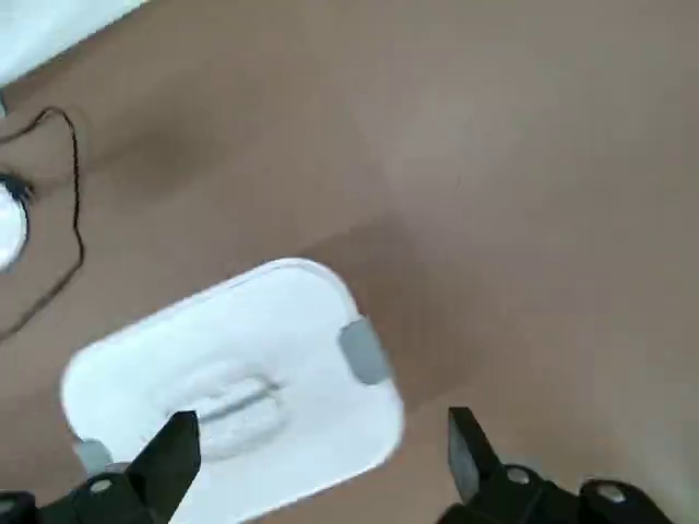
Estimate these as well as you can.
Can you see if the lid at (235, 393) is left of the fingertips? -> Yes.
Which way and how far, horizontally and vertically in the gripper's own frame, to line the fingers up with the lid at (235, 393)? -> Left by 11.0 centimetres, then down by 10.9 centimetres.
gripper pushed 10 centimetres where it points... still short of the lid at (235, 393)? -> Yes.
